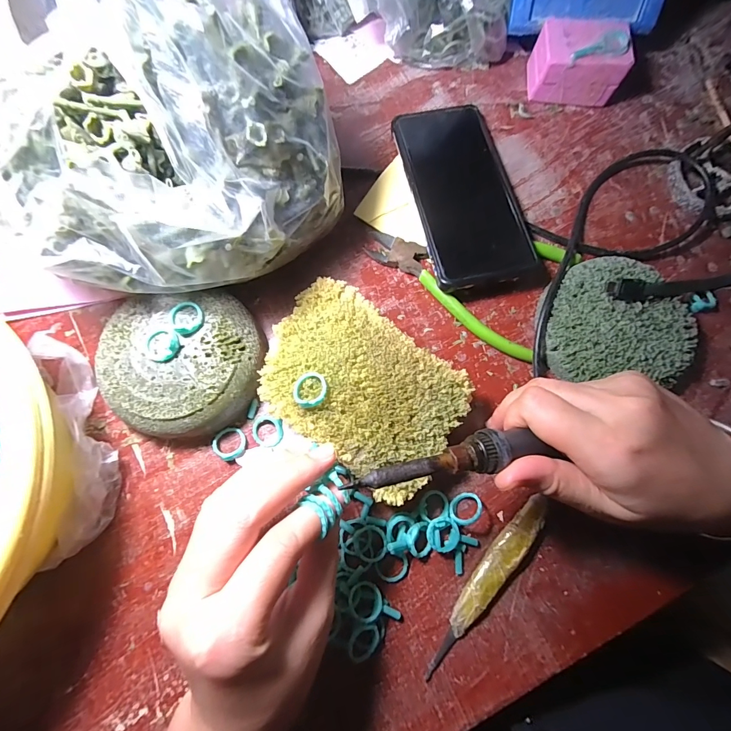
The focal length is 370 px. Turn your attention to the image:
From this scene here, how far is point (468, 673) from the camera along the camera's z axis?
8.96 inches

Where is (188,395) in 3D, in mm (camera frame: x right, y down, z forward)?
(-111, 19, 231)

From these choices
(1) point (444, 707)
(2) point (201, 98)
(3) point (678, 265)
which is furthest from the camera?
(3) point (678, 265)

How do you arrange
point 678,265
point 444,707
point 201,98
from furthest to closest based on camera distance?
point 678,265, point 444,707, point 201,98

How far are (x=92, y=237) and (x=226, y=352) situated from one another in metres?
0.092

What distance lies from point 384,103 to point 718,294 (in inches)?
12.47

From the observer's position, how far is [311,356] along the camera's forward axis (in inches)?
9.27

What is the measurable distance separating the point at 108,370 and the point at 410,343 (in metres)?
0.194

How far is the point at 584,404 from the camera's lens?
0.187m

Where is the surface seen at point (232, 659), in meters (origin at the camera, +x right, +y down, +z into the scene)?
(-0.051, 0.113, 0.140)

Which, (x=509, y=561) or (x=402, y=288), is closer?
(x=509, y=561)

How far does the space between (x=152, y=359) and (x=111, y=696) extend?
0.206 meters

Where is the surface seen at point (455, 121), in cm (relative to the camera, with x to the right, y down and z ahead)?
(7.6, -20.4, 30.6)

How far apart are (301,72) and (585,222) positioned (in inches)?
9.53

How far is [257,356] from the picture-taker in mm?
249

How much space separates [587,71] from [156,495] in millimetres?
459

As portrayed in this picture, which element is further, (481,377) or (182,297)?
(481,377)

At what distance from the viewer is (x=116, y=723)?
219mm

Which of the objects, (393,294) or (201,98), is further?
(393,294)

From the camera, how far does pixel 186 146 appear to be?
18.0cm

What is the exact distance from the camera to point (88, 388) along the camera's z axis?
0.850 feet

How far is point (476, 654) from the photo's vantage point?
9.07 inches

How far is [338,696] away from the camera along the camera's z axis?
0.222 meters
